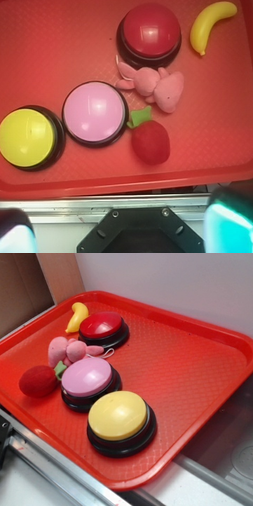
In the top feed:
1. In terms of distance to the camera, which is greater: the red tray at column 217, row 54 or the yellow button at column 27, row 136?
Farther: the red tray
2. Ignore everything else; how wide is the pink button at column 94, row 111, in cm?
Approximately 8.0 cm.
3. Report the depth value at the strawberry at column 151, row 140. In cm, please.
Roughly 27.8 cm from the viewpoint.
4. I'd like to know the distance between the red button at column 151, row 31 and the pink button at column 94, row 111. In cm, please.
That's roughly 12.3 cm.
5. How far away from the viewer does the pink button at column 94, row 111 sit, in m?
Roughly 0.279 m from the viewpoint.
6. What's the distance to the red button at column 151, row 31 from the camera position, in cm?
Somewhere near 28.4 cm.
